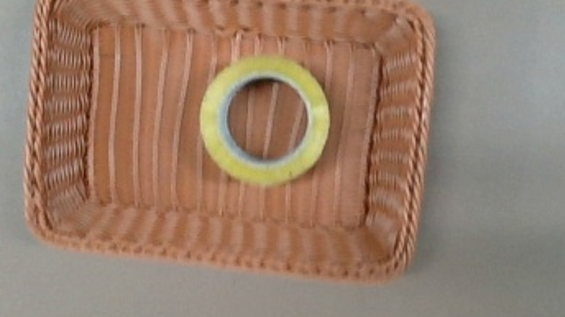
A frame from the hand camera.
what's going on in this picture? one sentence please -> a yellowish roll of tape is lying inside a brown woven basket on a plain grey surface.
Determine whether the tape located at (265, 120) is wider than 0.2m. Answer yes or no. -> no
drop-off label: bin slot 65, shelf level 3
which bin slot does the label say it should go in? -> it should go in bin slot 65.
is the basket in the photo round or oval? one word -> rectangular
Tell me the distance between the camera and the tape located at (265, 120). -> 0.605m
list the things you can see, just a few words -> a basket, a roll of tape
